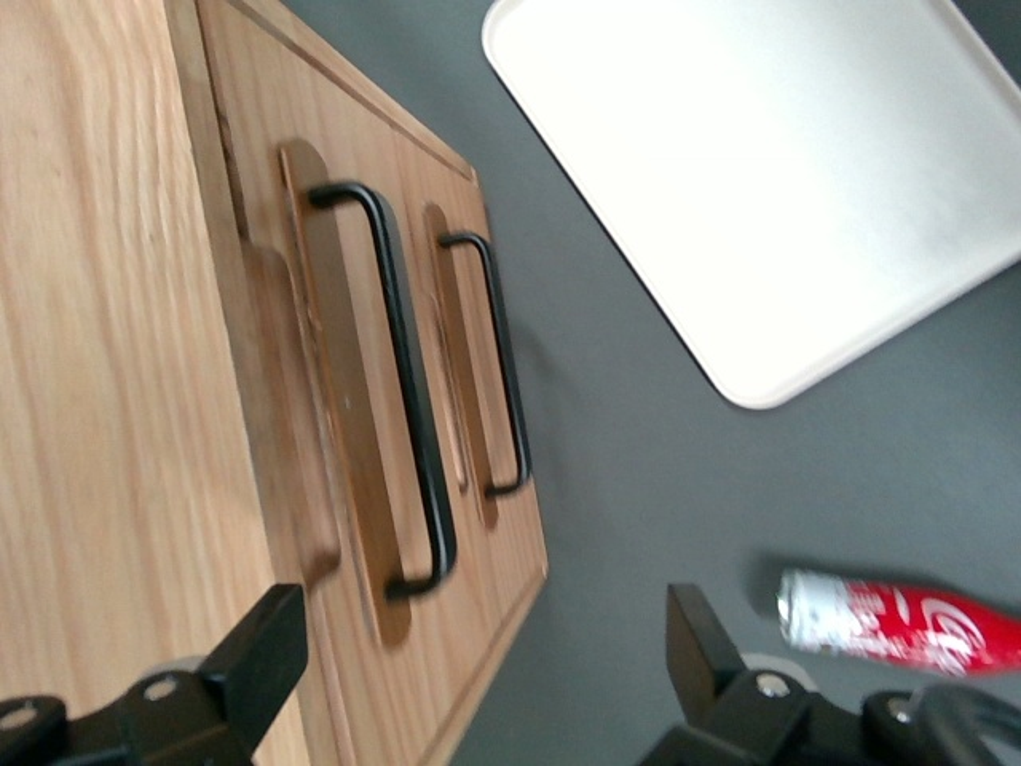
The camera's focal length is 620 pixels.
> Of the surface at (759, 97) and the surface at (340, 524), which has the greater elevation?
the surface at (340, 524)
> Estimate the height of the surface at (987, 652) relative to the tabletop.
4.4 cm
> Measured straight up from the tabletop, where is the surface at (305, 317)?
30.5 cm
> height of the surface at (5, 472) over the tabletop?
34.3 cm
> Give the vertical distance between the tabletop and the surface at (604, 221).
0.0 cm
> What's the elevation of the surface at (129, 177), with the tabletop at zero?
35.0 cm
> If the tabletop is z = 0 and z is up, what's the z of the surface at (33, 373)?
34.5 cm
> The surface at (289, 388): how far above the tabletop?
32.2 cm
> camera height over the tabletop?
50.8 cm
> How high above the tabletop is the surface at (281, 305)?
31.8 cm
